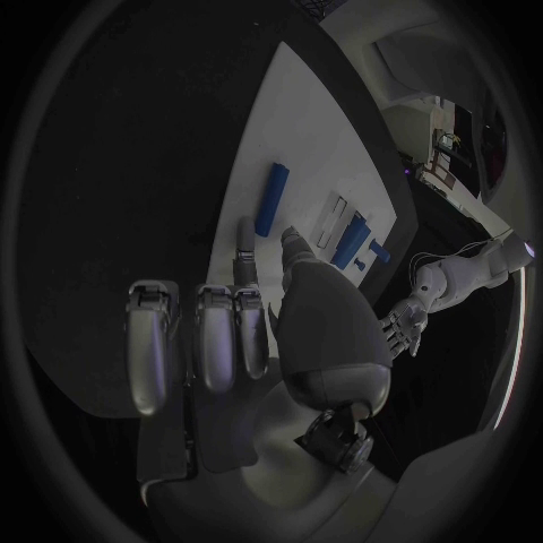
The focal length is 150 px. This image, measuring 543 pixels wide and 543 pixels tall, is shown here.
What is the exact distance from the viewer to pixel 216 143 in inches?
3.53

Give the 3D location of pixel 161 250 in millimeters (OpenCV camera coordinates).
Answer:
(-90, -14, 109)

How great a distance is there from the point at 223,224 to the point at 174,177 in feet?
0.164

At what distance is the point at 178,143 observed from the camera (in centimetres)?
7.8

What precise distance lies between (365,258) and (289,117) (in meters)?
0.280

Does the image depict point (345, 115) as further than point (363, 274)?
No

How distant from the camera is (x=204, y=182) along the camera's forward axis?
0.100 meters

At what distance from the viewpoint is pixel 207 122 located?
80 mm

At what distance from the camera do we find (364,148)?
0.146m

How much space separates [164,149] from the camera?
0.076 meters

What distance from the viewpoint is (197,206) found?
0.350 ft

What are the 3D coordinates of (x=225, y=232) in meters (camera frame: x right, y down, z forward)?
(-0.036, -0.027, 0.127)

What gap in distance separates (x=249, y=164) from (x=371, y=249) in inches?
10.54

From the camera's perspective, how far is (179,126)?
0.239 feet

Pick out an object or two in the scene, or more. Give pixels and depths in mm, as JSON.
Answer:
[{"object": "blue bar", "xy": [272, 200], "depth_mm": 116}, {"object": "block", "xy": [352, 240], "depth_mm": 173}]

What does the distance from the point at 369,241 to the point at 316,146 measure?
20.7cm

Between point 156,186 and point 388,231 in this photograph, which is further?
point 388,231

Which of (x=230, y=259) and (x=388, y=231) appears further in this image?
(x=388, y=231)
